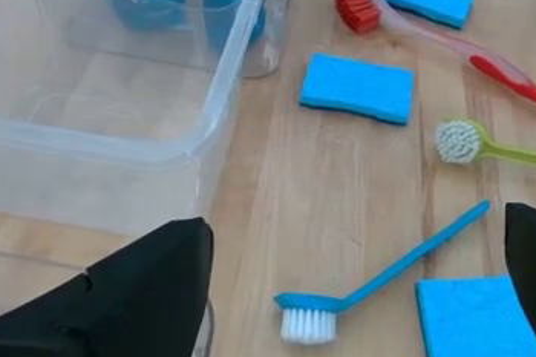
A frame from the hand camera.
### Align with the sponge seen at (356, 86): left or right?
Right

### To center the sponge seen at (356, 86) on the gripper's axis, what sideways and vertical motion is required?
35 millimeters right, 61 millimeters down

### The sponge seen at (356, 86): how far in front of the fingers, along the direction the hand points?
367 millimeters

